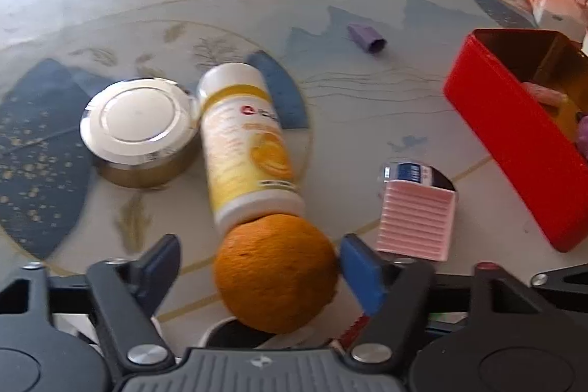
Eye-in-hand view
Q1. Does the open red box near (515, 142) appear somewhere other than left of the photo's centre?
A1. Yes

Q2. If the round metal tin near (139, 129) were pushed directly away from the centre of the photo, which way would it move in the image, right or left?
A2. Left

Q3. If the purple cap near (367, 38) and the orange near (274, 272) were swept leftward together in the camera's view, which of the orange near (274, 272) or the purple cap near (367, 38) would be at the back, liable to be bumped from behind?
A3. The purple cap

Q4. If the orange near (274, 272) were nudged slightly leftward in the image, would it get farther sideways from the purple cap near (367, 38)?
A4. Yes

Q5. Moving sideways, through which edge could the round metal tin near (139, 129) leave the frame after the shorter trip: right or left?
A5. Left

